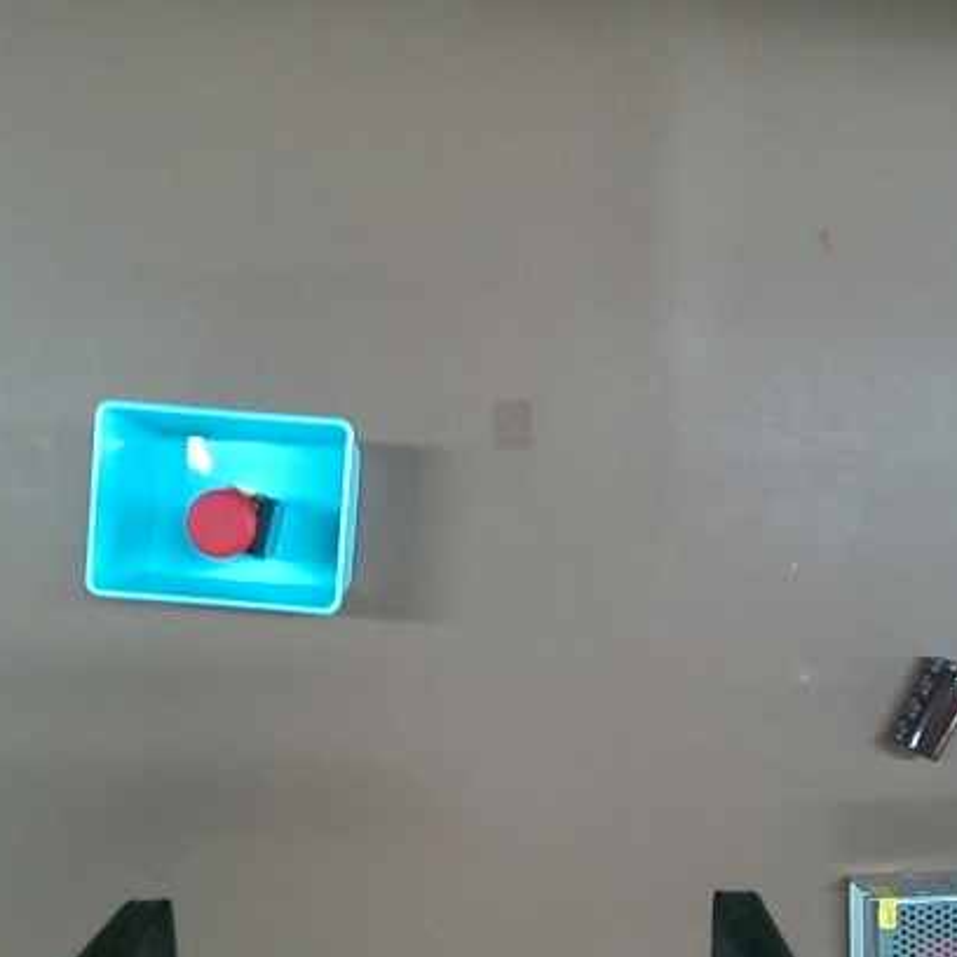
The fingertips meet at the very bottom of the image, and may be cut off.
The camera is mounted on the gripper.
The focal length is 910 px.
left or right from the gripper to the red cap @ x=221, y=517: left
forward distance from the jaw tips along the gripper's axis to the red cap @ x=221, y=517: 33.9 cm
